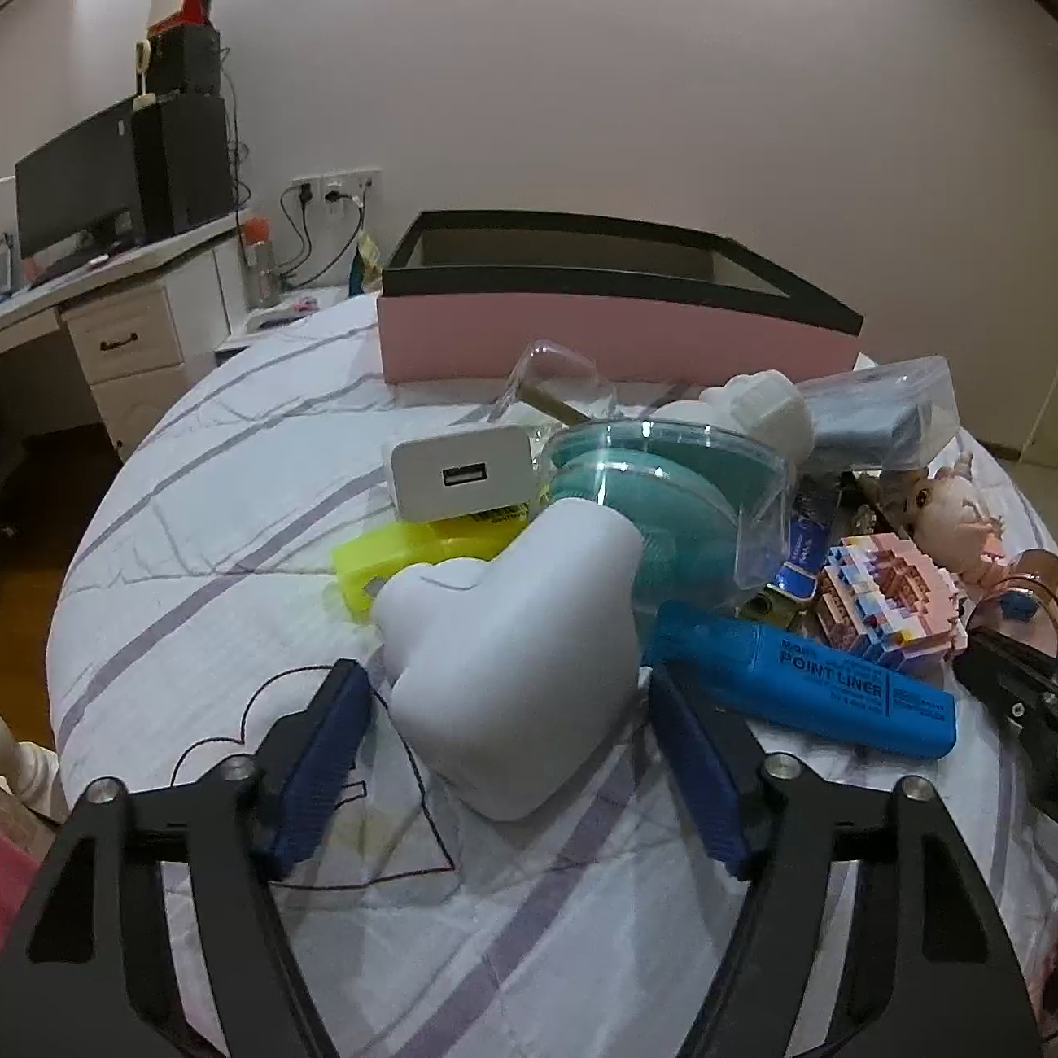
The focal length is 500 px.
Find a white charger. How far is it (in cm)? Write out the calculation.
Pixel: (483, 468)
Opposite edges: (389, 486), (532, 458)
Span in the image = sqrt((532 - 389)^2 + (486 - 458)^2) = 146 px
True span ≈ 4.0 cm
Distance = focal length * true span / span in the image = 500 * 4.0 / 146 = 13.7 cm
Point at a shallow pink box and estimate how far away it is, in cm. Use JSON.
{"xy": [659, 303], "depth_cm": 21.4}
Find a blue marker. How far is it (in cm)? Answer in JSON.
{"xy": [781, 677], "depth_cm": 10.4}
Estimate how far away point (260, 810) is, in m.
0.064
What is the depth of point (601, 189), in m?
1.092
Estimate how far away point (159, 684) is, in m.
0.111
